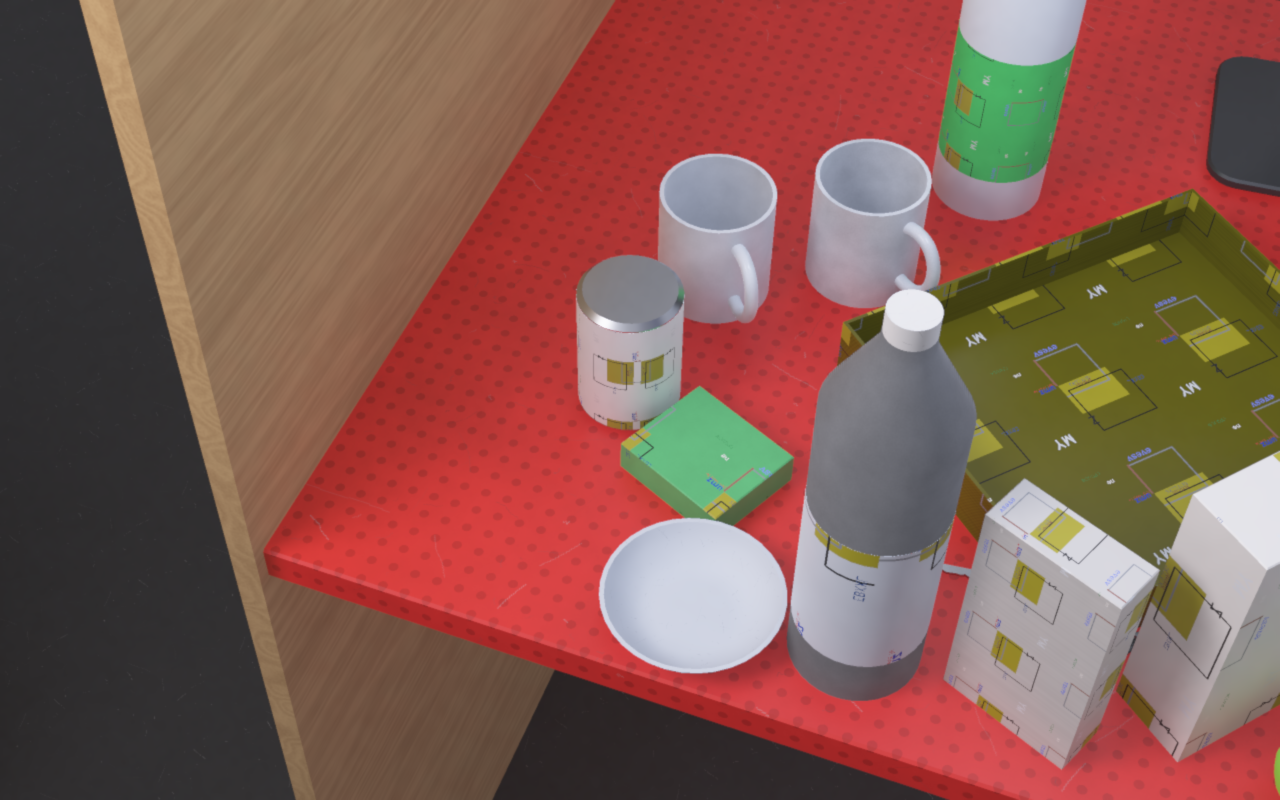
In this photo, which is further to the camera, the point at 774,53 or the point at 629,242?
the point at 774,53

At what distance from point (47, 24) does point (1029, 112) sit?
2.05 metres

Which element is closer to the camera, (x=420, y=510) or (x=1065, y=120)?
(x=420, y=510)

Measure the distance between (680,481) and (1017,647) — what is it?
266mm

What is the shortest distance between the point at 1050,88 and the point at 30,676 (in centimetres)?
139.0

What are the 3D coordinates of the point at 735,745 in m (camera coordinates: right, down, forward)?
(0.109, 0.395, 2.051)

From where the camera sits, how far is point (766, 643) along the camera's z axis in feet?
3.72

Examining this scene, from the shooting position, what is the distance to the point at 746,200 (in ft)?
4.47

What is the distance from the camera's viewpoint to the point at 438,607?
46.55 inches

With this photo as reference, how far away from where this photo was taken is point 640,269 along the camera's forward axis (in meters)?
1.24

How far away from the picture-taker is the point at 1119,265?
1.40 metres

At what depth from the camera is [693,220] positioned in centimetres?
138.3

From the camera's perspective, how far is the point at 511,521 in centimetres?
122.9

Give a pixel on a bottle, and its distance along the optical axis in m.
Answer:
(879, 506), 0.988 m

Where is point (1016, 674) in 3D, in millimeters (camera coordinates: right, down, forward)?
(228, 166, 1084)

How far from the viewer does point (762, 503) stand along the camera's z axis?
4.073ft

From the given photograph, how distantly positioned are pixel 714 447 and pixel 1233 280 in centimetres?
44.8

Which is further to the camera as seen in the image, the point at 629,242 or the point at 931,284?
the point at 629,242
